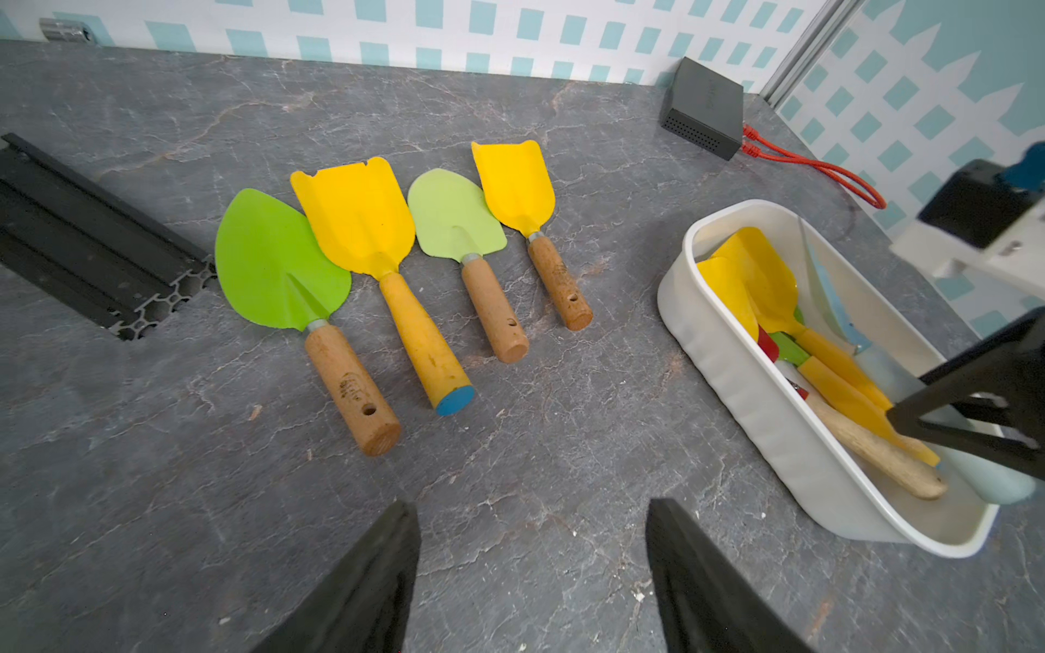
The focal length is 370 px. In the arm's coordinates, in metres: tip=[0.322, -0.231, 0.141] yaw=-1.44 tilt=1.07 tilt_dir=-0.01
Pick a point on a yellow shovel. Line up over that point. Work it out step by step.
Yellow shovel: at (354, 202)
Where the gripper would land: (470, 549)
Error right in the picture ~ -0.108 m
Error up in the picture ~ 0.211 m
Picture right, in the arm's axes = (cos(yaw), sin(yaw)) = (cos(-1.44), sin(-1.44)) = (0.130, -0.991)
Picture up, in the arm's axes = (-sin(yaw), cos(yaw)) = (0.991, 0.130)
Move = error right * picture right + error up * picture up = -0.108 * (0.130, -0.991) + 0.211 * (0.991, 0.130) = (0.195, 0.134) m
Goal = tip + move = (0.322, -0.231) + (0.195, 0.134) = (0.517, -0.097) m
Length of the move = sqrt(0.195**2 + 0.134**2) = 0.237 m
Lined up to begin with (within 0.02 m)? 0.237 >= 0.02, so no
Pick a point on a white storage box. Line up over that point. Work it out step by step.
White storage box: at (847, 495)
Where the gripper would land: (470, 549)
Error right in the picture ~ 0.220 m
Error up in the picture ~ 0.025 m
Picture right, in the arm's axes = (cos(yaw), sin(yaw)) = (cos(-1.44), sin(-1.44)) = (0.130, -0.991)
Picture up, in the arm's axes = (-sin(yaw), cos(yaw)) = (0.991, 0.130)
Move = error right * picture right + error up * picture up = 0.220 * (0.130, -0.991) + 0.025 * (0.991, 0.130) = (0.053, -0.215) m
Goal = tip + move = (0.322, -0.231) + (0.053, -0.215) = (0.375, -0.446) m
Length of the move = sqrt(0.053**2 + (-0.215)**2) = 0.221 m
Lined up to begin with (within 0.02 m)? 0.221 >= 0.02, so no
